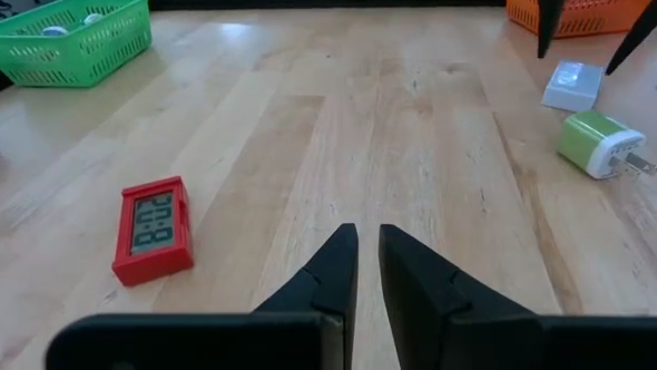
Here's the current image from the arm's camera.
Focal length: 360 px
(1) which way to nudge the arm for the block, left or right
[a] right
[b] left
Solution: [a] right
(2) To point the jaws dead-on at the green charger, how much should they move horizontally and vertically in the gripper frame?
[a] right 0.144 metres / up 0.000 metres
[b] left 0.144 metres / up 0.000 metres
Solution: [a] right 0.144 metres / up 0.000 metres
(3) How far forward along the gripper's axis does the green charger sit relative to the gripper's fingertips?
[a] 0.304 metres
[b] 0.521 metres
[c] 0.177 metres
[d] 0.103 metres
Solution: [d] 0.103 metres
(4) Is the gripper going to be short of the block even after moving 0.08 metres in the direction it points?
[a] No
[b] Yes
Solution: [b] Yes
